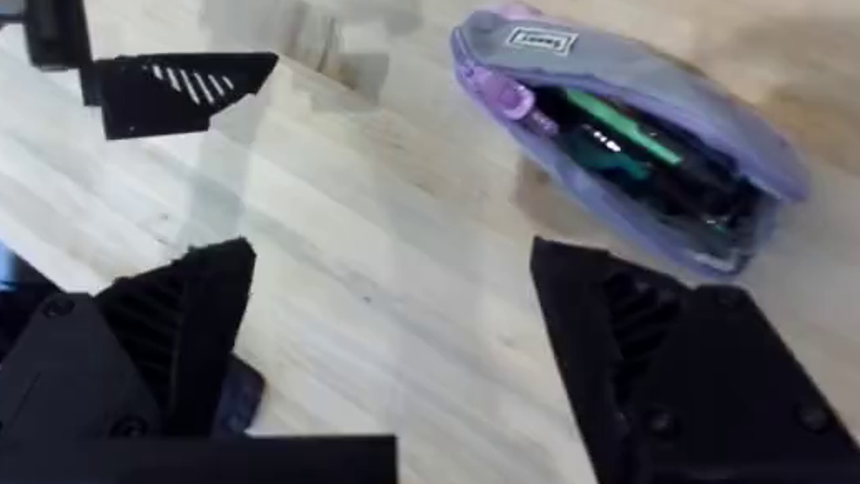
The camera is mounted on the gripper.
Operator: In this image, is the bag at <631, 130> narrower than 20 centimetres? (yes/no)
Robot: yes
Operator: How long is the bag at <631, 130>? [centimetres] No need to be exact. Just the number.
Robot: 22
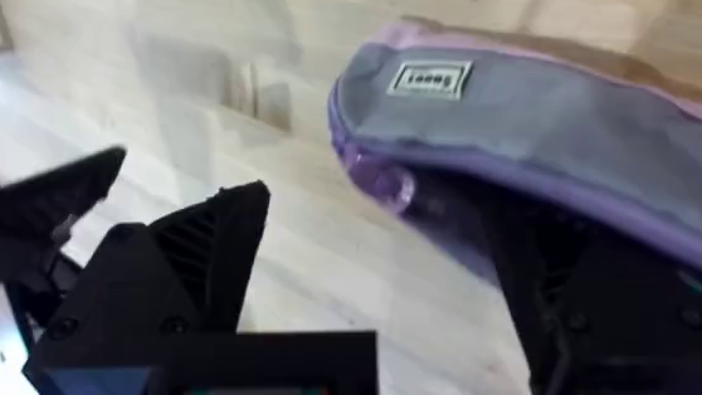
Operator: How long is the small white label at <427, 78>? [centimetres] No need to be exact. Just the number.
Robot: 4
